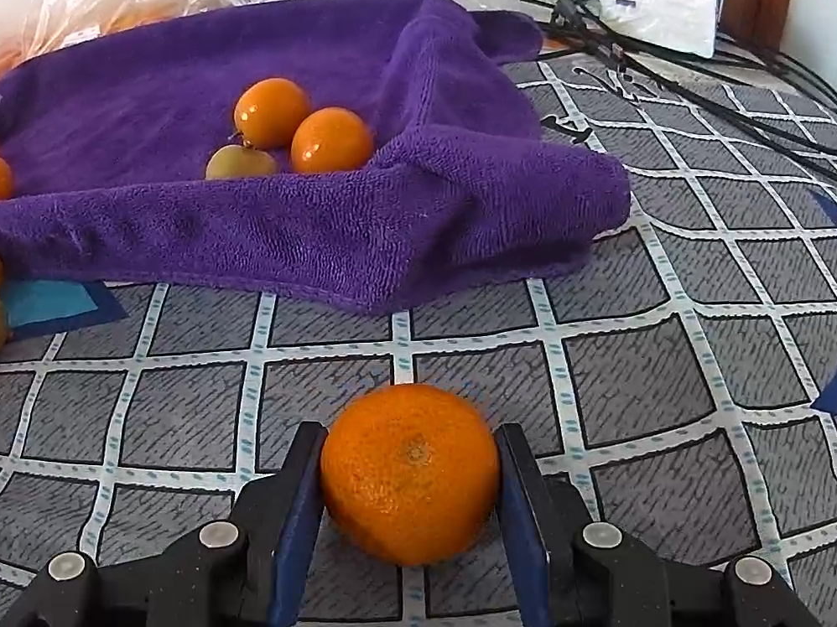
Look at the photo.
width of the orange at <407, 455> (centimeters)	3.7
the checked grey cover compared to the purple towel, nearer	checked grey cover
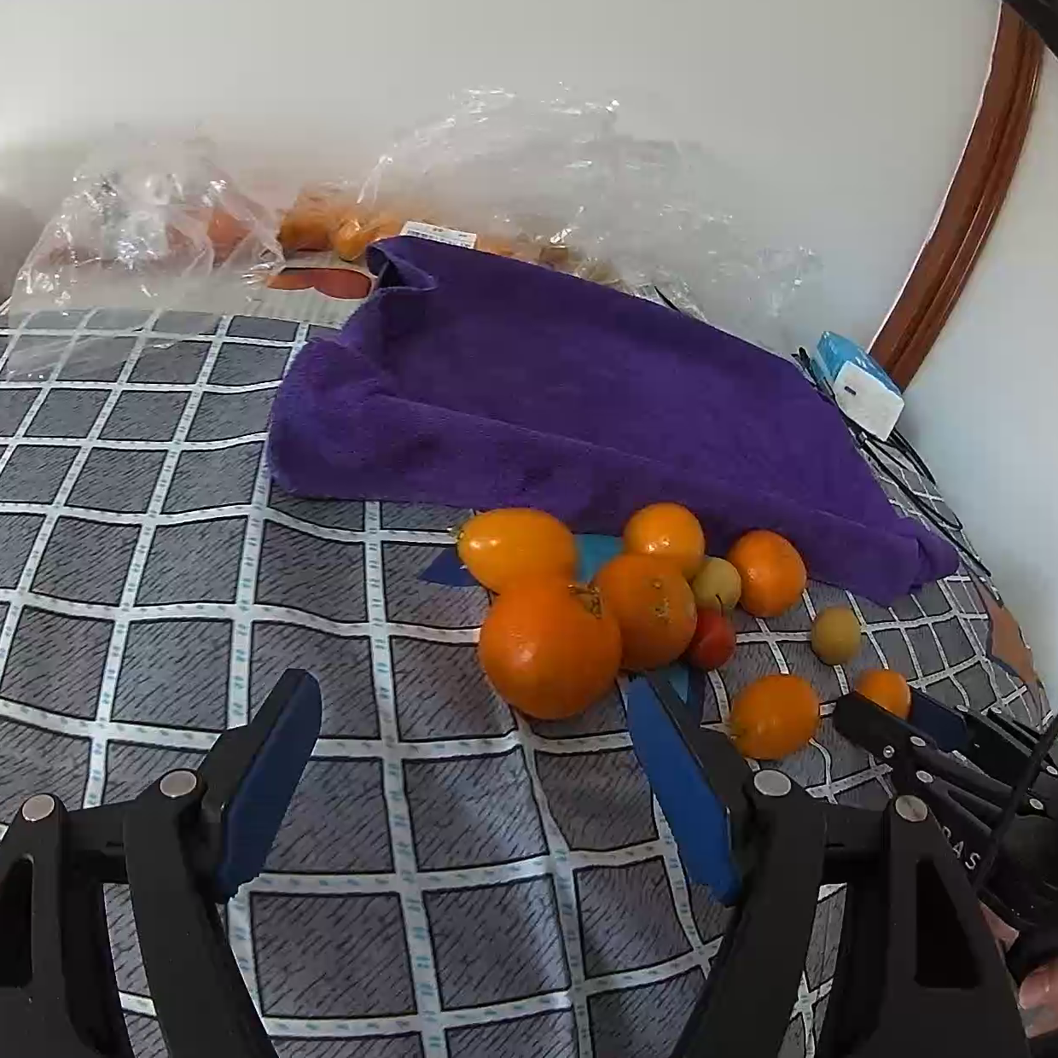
width of the large orange at <547, 640> (centimeters)	3.7
the large orange at <547, 640> compared to the purple towel, nearer	large orange
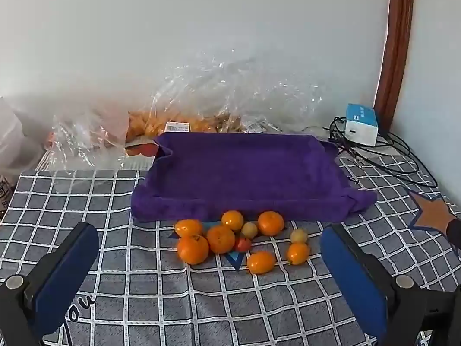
the purple towel compared to the large orange at <220, 237>, nearer	large orange
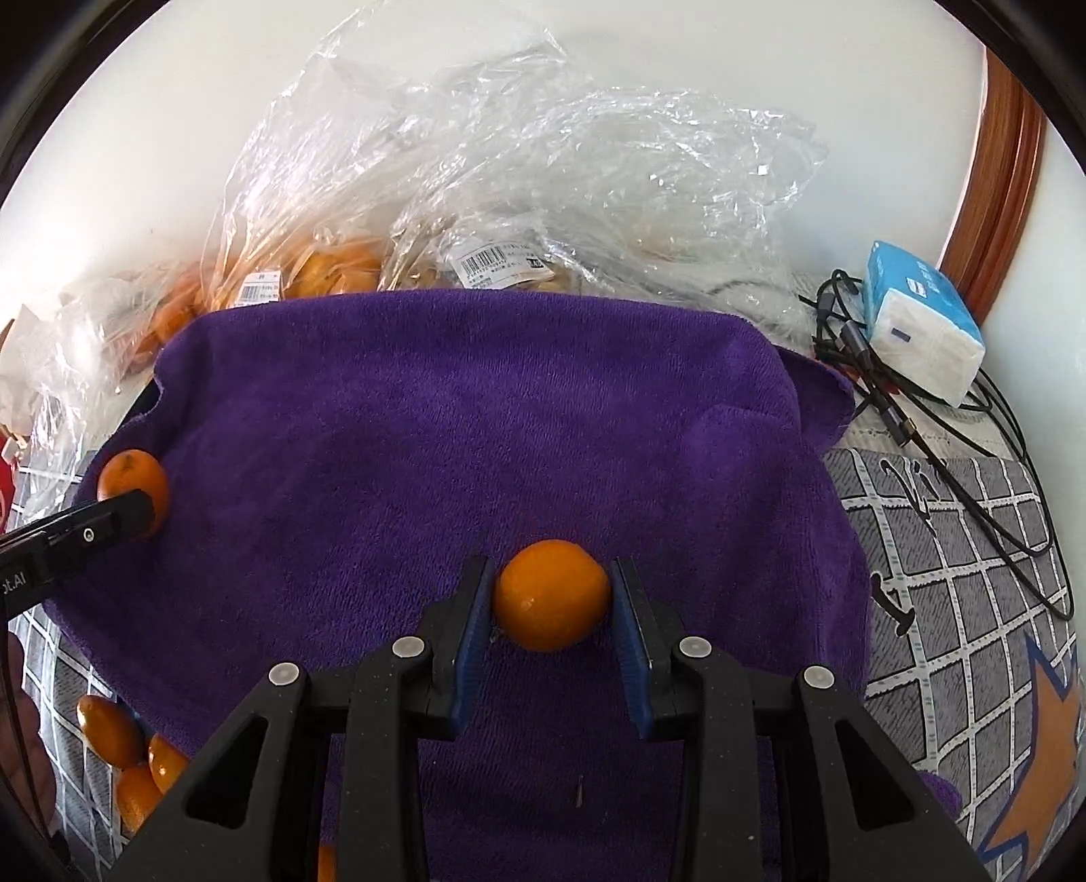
the smooth orange at <552, 595> compared to the purple towel, nearer	smooth orange
